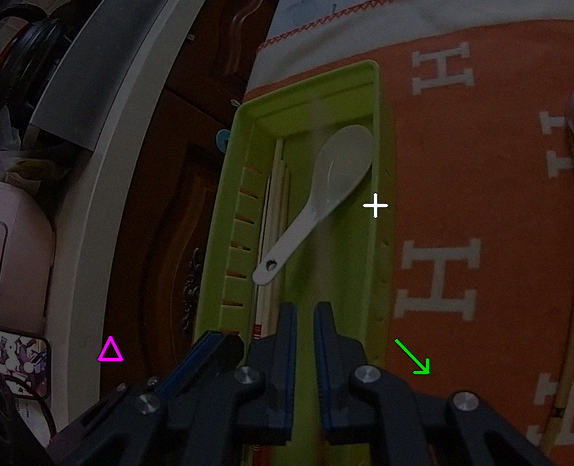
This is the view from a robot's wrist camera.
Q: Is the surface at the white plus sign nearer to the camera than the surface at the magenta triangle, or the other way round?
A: The surface at the white plus sign
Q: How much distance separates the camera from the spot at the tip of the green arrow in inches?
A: 6 inches
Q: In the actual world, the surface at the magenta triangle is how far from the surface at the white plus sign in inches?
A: 12 inches
